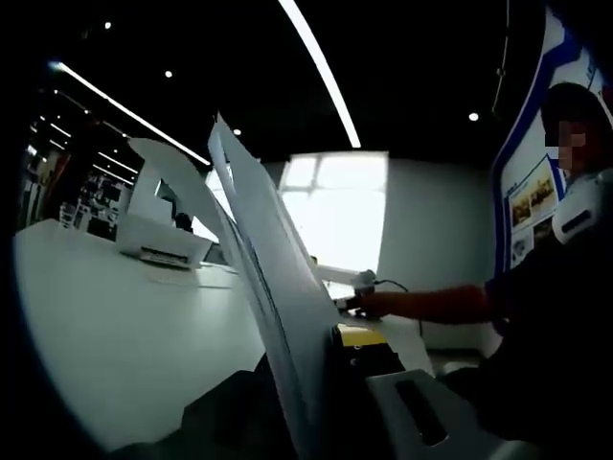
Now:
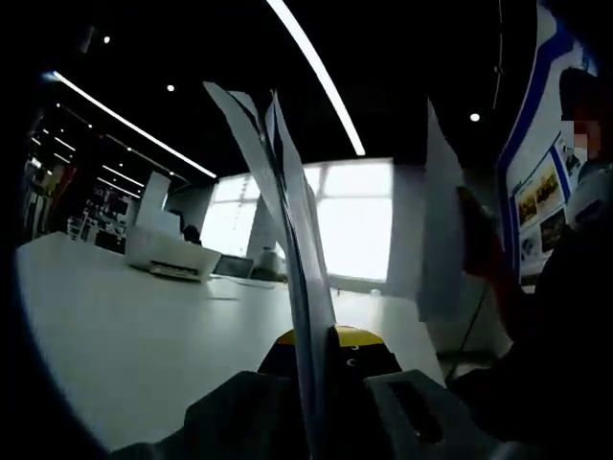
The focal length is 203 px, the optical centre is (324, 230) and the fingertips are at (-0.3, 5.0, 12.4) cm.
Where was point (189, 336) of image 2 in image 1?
[181, 327]
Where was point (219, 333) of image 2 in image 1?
[212, 322]
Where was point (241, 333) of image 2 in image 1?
[233, 322]
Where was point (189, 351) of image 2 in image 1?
[180, 341]
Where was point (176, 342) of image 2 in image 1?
[167, 332]
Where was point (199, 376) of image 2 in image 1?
[191, 367]
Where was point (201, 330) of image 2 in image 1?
[193, 320]
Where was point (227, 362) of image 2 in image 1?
[223, 354]
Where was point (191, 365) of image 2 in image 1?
[182, 356]
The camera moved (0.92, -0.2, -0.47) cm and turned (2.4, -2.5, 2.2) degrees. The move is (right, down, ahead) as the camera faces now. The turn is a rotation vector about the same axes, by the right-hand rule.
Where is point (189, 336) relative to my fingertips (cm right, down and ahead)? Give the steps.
Same point in image 1: (181, 327)
Lens distortion: too large to triangulate
Depth ≈ 21.0 cm
Right of the camera ≈ -19.2 cm
Down from the camera ≈ 15.2 cm
From the fingertips = (right, down, depth) - fingertips = (-19.2, 15.2, 21.0) - (-0.3, 5.0, 12.4) = (-18.9, 10.2, 8.6) cm
Between the fingers? no
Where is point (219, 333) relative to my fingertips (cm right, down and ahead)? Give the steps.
Same point in image 1: (212, 322)
Lens distortion: too large to triangulate
Depth ≈ 26.9 cm
Right of the camera ≈ -17.2 cm
Down from the camera ≈ 16.9 cm
From the fingertips = (right, down, depth) - fingertips = (-17.2, 16.9, 26.9) - (-0.3, 5.0, 12.4) = (-16.9, 11.9, 14.5) cm
Between the fingers? no
